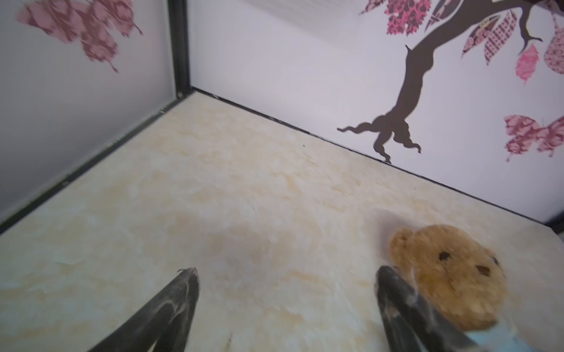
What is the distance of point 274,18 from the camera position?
45.3cm

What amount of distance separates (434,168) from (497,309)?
17.59 inches

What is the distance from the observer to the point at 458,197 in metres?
0.554

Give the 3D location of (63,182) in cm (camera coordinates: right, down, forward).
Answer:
(-36.0, 2.3, 31.8)

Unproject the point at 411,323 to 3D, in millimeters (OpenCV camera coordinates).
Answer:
(44, 51, 68)

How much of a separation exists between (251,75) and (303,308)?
504 mm

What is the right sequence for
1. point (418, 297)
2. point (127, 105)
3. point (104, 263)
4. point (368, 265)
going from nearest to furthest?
point (418, 297), point (104, 263), point (368, 265), point (127, 105)

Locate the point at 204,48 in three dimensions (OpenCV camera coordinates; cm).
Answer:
(-21.0, -28.9, 51.1)

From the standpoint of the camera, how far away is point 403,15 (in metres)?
0.414

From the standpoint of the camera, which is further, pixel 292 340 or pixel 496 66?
pixel 496 66

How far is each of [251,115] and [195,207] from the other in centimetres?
30.3

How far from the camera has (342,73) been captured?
498 millimetres

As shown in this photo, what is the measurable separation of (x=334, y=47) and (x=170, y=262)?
51.2 centimetres

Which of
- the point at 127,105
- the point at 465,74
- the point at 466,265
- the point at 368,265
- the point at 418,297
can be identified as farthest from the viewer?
the point at 465,74

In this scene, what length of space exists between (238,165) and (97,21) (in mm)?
314

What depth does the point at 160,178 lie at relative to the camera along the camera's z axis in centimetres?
33.3

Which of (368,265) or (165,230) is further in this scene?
(368,265)

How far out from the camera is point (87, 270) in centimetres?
22.6

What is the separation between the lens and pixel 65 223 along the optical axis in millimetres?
251

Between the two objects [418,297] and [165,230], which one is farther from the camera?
[165,230]

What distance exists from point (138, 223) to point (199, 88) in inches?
16.51

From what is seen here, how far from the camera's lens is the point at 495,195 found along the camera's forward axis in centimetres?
61.4

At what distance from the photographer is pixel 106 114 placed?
0.376 meters
